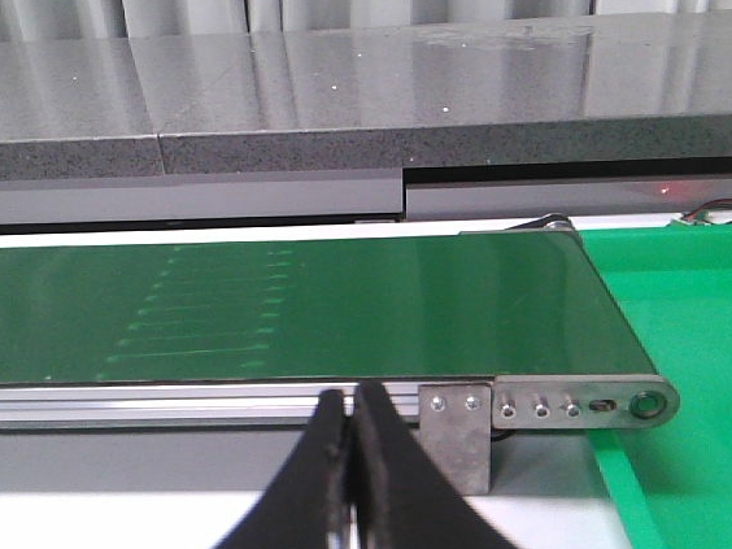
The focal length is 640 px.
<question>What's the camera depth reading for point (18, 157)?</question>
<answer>Approximately 587 millimetres.</answer>
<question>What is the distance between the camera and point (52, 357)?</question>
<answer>Approximately 326 millimetres.</answer>
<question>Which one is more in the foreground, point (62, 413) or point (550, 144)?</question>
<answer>Point (62, 413).</answer>
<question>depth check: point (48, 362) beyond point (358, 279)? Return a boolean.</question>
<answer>False</answer>
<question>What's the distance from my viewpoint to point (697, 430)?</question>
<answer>Approximately 357 millimetres.</answer>
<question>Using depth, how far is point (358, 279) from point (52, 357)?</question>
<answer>Approximately 171 millimetres.</answer>
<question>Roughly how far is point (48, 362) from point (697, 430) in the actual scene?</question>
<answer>Approximately 344 millimetres.</answer>
